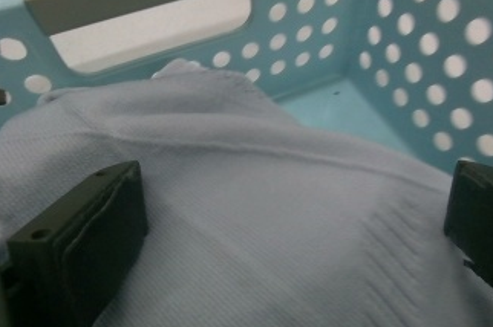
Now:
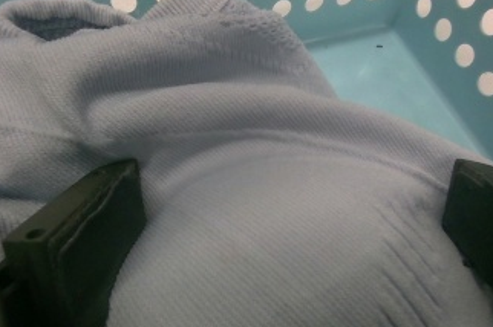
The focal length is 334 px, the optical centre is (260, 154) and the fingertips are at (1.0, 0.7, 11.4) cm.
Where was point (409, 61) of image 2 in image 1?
[362, 102]
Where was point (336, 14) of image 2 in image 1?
[296, 73]
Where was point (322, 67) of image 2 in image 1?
[291, 113]
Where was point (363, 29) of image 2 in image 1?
[321, 81]
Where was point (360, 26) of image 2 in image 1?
[318, 79]
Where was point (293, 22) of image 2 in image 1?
[262, 84]
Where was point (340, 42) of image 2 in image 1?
[304, 93]
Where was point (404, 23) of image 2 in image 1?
[354, 72]
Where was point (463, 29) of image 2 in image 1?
[395, 76]
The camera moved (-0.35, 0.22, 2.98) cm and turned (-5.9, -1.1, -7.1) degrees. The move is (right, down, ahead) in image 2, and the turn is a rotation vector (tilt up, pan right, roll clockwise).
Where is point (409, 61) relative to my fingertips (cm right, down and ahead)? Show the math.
Same point in image 1: (362, 102)
Lens distortion: small
With the camera's turn undone = (362, 102) rotated by (5.9, 1.1, 7.1) degrees = (379, 80)
Shift in x = 379 - 409 = -30 px
Pixels from centre = 379 - 260 = 119 px
Depth = (focal length × move right - pixels from centre × move ahead) / shift = (334 × (-0.35) - 119 × 2.98) / (-30) = (-116.9 - 354.62) / (-30) = -471.52 / (-30) = 15.7 cm
Right of the camera = (x - centre x) × depth / focal length = (409 - 260) × 15.7 / 334 = 7.0 cm
Down from the camera = (y - centre y) × depth / focal length = (61 - 154) × 15.7 / 334 = -4.4 cm
From the fingertips = (right, down, depth) - fingertips = (7.0, -4.4, 15.7) - (1.0, 0.7, 11.4) = (6.0, -5.1, 4.3) cm
Between the fingers? no
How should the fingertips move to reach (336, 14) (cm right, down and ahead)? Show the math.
Same point in image 1: (296, 73)
Lens distortion: small
With the camera's turn undone = (296, 73) rotated by (5.9, 1.1, 7.1) degrees = (316, 41)
Shift in y = 41 - 14 = 27 px
Pixels from centre = 41 - 154 = -113 px
Depth = (focal length × move down - pixels from centre × move ahead) / shift = (334 × 0.22 - (-113) × 2.98) / 27 = (73.48 - (-336.74)) / 27 = 410.22 / 27 = 15.2 cm
Right of the camera = (x - centre x) × depth / focal length = (336 - 260) × 15.2 / 334 = 3.5 cm
Down from the camera = (y - centre y) × depth / focal length = (14 - 154) × 15.2 / 334 = -6.4 cm
From the fingertips = (right, down, depth) - fingertips = (3.5, -6.4, 15.2) - (1.0, 0.7, 11.4) = (2.5, -7.1, 3.8) cm
Between the fingers? no
